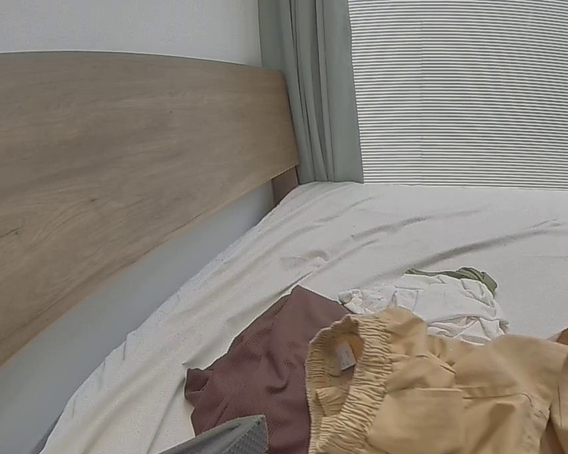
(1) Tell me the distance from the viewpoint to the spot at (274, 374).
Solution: about 407 millimeters
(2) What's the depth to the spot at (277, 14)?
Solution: about 1306 millimeters
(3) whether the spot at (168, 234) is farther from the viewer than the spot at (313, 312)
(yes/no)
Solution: yes
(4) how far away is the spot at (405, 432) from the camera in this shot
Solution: about 234 millimeters
